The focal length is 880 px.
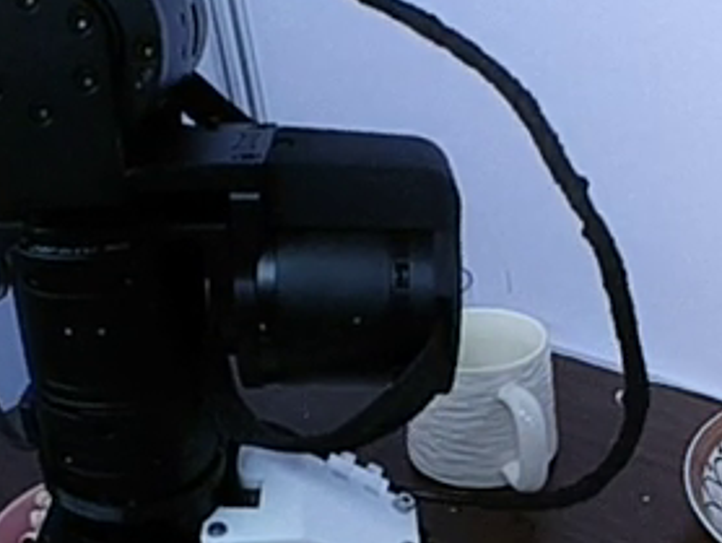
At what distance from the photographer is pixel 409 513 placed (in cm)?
29.7

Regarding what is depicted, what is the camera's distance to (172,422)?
0.241 m

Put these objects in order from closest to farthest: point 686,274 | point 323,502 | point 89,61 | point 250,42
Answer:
1. point 89,61
2. point 323,502
3. point 686,274
4. point 250,42

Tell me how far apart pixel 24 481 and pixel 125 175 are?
48.3cm

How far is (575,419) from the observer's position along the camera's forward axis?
2.027ft

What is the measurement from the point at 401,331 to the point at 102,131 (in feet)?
0.288

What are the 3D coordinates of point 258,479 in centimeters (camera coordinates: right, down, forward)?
(-3.4, 6.9, 28.5)

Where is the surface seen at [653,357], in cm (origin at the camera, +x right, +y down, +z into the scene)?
(23.5, 6.2, 68.1)

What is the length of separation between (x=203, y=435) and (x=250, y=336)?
0.047 m

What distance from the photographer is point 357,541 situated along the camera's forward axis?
0.276 meters

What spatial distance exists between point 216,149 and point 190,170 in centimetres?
1.4

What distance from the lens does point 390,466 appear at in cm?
58.8

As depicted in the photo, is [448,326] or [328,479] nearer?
[448,326]

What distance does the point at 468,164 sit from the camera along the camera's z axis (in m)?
0.758

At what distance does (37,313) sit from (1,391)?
59.6 cm

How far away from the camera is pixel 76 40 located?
189mm

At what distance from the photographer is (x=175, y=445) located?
0.798ft

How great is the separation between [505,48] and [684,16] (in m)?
0.159

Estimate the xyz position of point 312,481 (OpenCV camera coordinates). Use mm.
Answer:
(-16, 71, 292)

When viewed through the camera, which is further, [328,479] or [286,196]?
[328,479]

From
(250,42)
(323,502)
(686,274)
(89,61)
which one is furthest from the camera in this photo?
(250,42)

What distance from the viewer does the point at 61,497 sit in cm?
25.2

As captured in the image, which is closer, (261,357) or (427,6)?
(261,357)
